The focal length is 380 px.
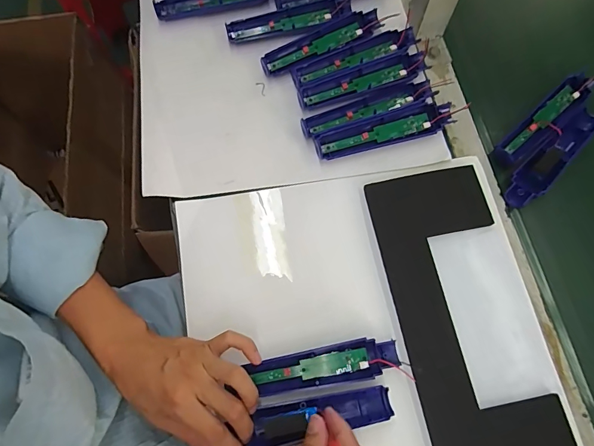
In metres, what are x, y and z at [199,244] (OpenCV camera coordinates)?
(-0.111, 0.024, 0.435)

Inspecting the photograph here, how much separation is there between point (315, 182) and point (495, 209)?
212mm

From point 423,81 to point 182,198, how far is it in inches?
13.11

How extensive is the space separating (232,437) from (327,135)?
333 millimetres

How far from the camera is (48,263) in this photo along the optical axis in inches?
14.71

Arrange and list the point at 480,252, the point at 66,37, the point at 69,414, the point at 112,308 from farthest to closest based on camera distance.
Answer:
the point at 66,37 → the point at 480,252 → the point at 112,308 → the point at 69,414

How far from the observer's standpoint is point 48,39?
86.9 cm

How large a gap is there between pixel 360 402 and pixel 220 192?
0.271m

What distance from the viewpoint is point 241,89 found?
1.613 feet

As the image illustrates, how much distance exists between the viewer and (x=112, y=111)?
853 mm

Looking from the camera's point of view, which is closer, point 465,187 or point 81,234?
point 81,234

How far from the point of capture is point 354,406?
0.373m

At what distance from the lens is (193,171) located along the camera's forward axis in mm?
448

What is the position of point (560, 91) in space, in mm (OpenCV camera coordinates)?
(341, -169, 493)

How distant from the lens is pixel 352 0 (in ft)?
1.732

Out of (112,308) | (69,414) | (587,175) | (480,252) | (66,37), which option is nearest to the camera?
(69,414)

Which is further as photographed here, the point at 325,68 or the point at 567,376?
the point at 325,68

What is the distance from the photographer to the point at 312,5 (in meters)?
0.533

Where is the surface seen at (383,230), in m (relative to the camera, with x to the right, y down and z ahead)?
(0.101, 0.009, 0.445)

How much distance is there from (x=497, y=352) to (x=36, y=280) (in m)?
0.466

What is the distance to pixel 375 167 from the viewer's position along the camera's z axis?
0.461 meters

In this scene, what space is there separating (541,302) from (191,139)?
442 mm

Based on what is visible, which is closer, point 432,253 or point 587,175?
point 432,253
